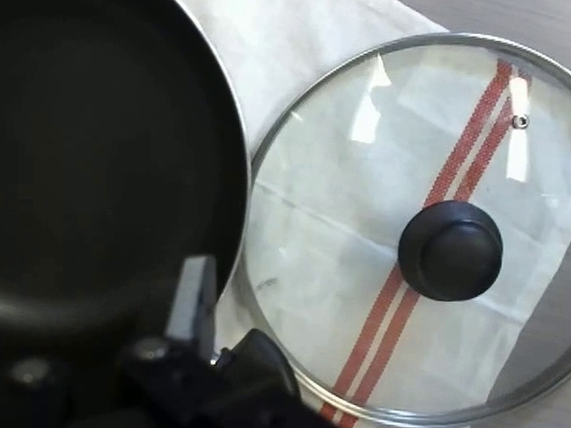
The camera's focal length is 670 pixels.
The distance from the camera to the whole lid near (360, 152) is 41.4 centimeters.
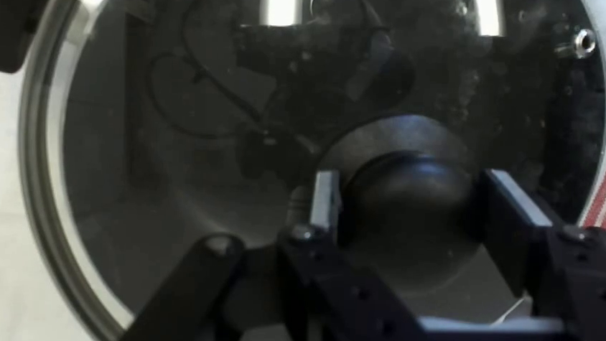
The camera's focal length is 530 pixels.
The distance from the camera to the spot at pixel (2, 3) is 19.6 centimeters.
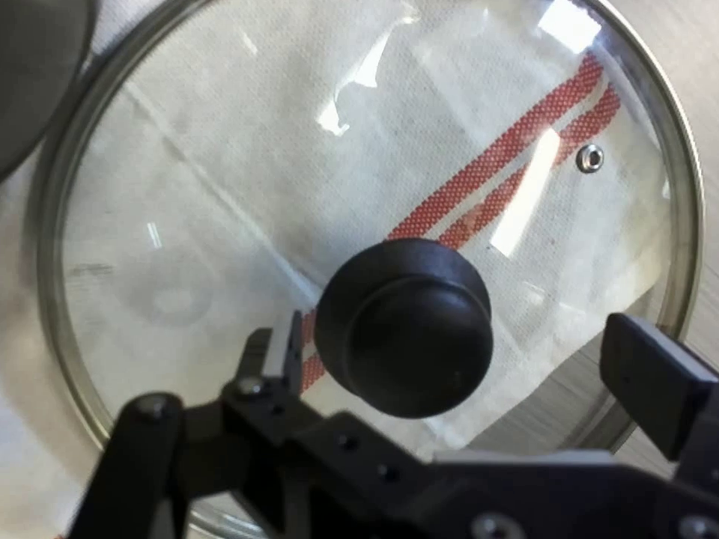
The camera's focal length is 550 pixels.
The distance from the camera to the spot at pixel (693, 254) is 22.0 centimeters.
